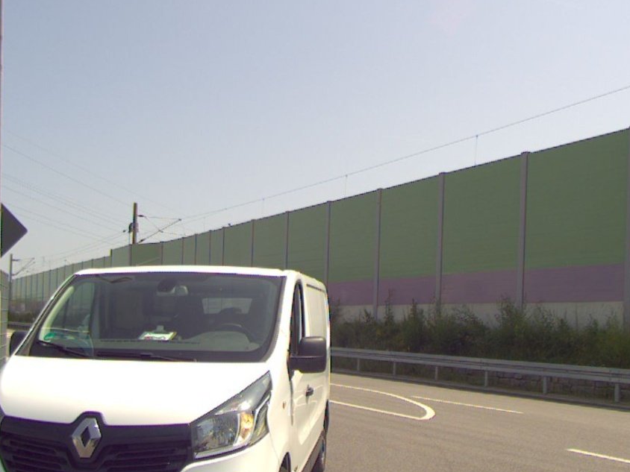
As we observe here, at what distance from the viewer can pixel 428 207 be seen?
91.0ft

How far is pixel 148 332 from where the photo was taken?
6009 millimetres

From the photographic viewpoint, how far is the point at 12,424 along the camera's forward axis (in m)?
4.20

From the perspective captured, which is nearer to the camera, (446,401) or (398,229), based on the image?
(446,401)

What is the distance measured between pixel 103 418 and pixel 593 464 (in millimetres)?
5995

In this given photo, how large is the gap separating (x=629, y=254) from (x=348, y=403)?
11.1 metres

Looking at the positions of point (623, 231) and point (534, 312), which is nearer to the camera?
point (623, 231)

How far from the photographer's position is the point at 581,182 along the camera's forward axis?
22212mm

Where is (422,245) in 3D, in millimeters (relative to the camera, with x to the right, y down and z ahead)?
(3916, 400, 27806)

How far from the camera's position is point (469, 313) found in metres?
24.7

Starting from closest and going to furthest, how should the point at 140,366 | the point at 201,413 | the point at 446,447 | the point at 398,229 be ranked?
the point at 201,413, the point at 140,366, the point at 446,447, the point at 398,229

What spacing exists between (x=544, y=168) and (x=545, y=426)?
13981mm

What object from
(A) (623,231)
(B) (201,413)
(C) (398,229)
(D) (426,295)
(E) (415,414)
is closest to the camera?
(B) (201,413)

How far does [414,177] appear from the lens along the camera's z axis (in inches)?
1125

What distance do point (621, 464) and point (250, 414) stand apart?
5.26 meters

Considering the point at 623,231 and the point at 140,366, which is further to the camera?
the point at 623,231

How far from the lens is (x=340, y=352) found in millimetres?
27665

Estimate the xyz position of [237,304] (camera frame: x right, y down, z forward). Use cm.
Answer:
(-64, 55, 603)

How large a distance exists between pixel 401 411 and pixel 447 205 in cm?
1558

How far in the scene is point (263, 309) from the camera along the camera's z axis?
19.8 ft

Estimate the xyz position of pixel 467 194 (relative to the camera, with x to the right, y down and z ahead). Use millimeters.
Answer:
(5162, -1280, 26076)

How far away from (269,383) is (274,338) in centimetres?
46

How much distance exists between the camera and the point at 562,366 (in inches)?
717
